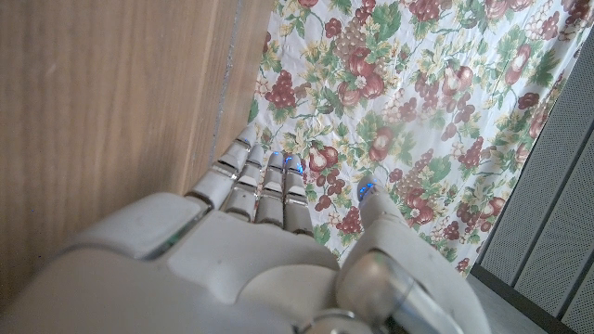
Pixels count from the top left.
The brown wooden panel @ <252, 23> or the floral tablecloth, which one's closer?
The brown wooden panel.
